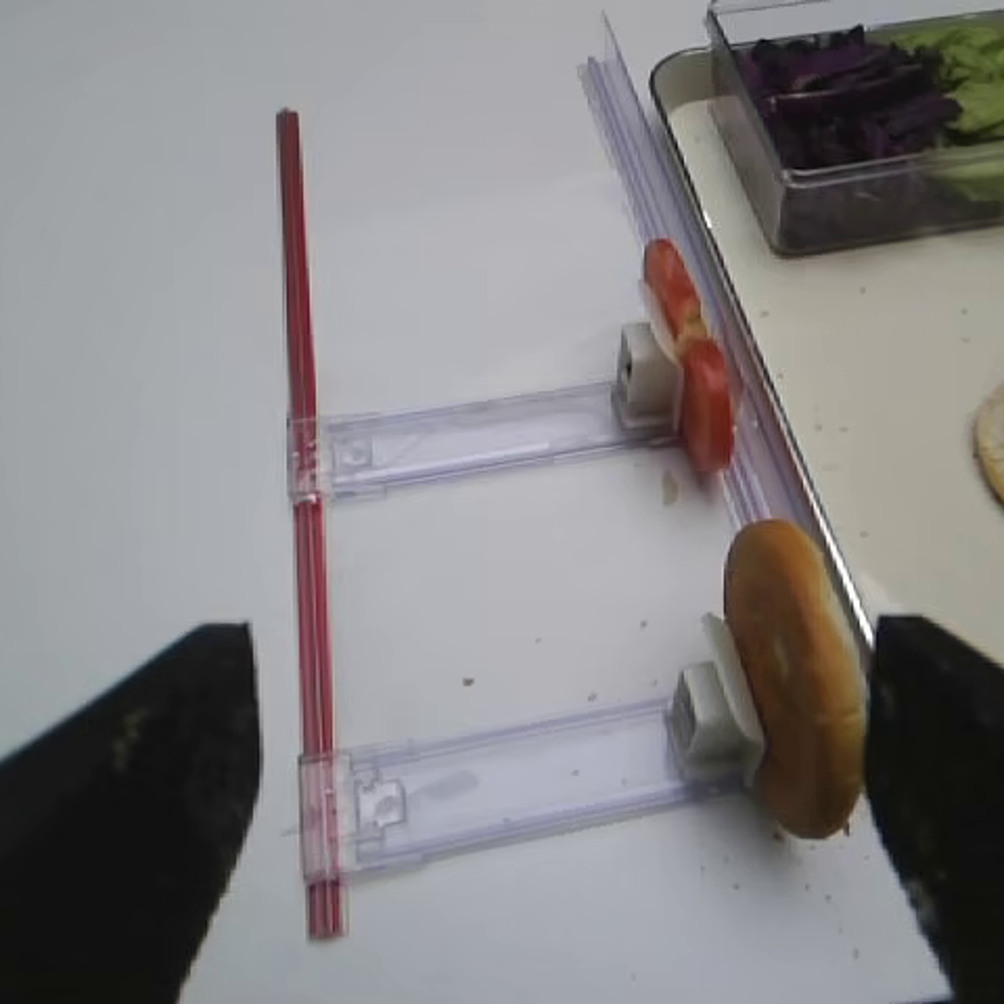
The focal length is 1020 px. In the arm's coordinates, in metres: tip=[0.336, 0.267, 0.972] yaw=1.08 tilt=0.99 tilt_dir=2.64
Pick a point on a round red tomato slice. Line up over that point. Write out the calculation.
Round red tomato slice: pixel (705, 408)
Going straight down, the gripper lands at: (544, 985)
Gap right in the image ~ 0.057 m
Gap up in the image ~ 0.171 m
Image right, in the arm's axes = (cos(yaw), sin(yaw)) = (cos(1.08), sin(1.08)) = (0.471, 0.882)
Image up, in the arm's axes = (-sin(yaw), cos(yaw)) = (-0.882, 0.471)
Move = gap right * image right + gap up * image up = 0.057 * (0.471, 0.882) + 0.171 * (-0.882, 0.471) = (-0.124, 0.131) m
Goal = tip + move = (0.336, 0.267) + (-0.124, 0.131) = (0.212, 0.398) m
Distance to move = sqrt((-0.124)**2 + 0.131**2) = 0.180 m
Lined up to begin with (within 0.02 m)? 0.180 >= 0.02, so no
